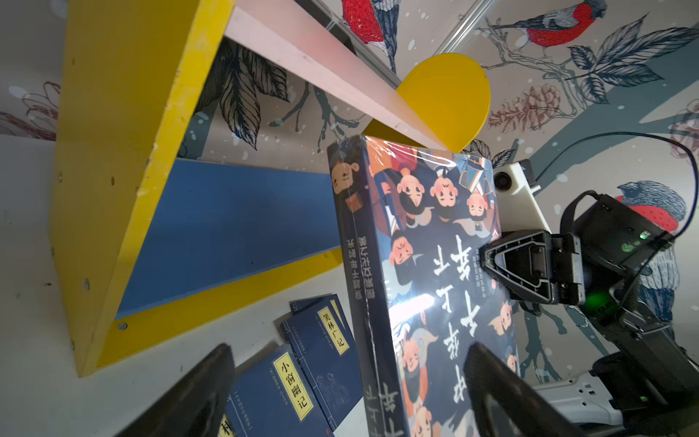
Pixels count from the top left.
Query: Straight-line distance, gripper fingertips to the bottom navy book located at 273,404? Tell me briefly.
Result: roughly 37.5 centimeters
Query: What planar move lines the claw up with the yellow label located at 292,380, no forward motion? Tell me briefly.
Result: Roughly 9.1 centimeters to the left and 33.2 centimeters down.
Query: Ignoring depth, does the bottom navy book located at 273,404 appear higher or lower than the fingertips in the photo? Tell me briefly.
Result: The bottom navy book located at 273,404 is lower in the photo.
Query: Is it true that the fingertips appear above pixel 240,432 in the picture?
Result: Yes.
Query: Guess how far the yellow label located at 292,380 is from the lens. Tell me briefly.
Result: It's 41.3 centimeters away.
